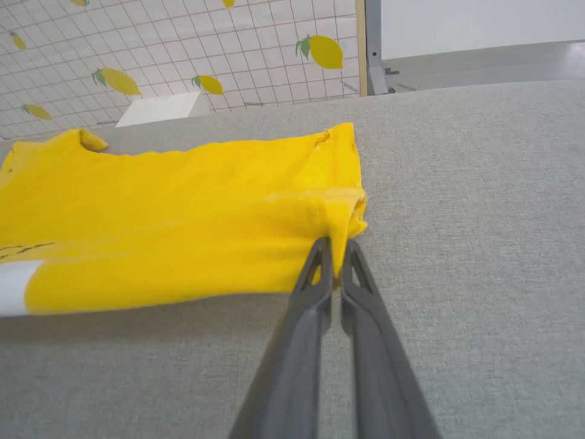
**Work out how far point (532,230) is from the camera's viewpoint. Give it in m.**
Roughly 0.200 metres from the viewpoint.

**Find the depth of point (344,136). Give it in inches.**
Estimated at 11.0 inches.

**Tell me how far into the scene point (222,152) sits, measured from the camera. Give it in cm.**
Around 30.4 centimetres.

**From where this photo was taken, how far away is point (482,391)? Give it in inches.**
It's 6.0 inches away.

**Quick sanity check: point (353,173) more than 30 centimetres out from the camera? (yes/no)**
No.

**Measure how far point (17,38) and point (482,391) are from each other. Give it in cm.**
They're about 120.3 centimetres apart.

